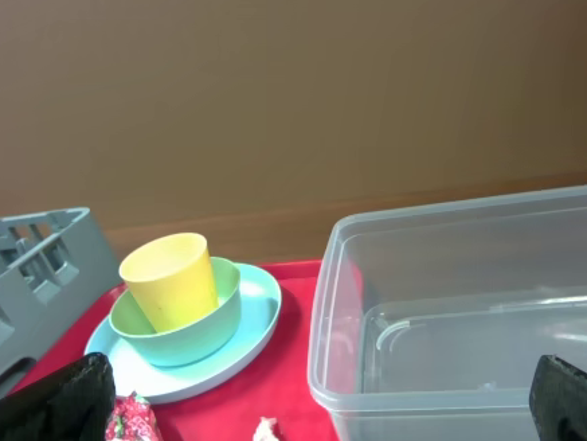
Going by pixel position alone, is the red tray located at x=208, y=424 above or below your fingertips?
Below
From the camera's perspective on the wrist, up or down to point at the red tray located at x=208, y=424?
down
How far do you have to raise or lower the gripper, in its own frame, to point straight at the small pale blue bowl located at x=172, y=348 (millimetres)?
down 174
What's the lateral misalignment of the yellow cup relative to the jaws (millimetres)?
left 128
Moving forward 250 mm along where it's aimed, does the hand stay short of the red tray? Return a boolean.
False
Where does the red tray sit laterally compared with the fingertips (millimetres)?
left 84
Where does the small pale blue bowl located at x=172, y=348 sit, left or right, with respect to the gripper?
left
